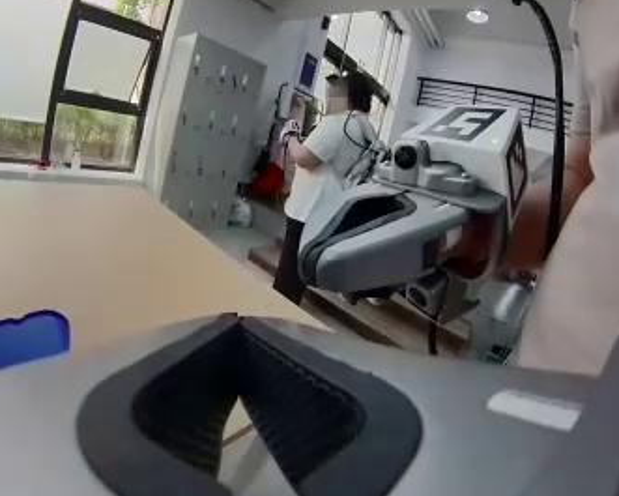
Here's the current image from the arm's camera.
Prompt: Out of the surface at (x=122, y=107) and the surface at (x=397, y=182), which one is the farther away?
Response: the surface at (x=122, y=107)

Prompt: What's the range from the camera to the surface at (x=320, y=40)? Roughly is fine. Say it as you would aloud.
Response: three hundred sixty-eight centimetres

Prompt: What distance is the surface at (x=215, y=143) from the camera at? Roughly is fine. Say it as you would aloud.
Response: two hundred fifty-five centimetres

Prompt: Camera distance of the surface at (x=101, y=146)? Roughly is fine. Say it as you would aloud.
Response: two hundred twenty-five centimetres

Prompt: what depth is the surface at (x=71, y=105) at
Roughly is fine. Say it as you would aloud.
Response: one hundred eighty-one centimetres

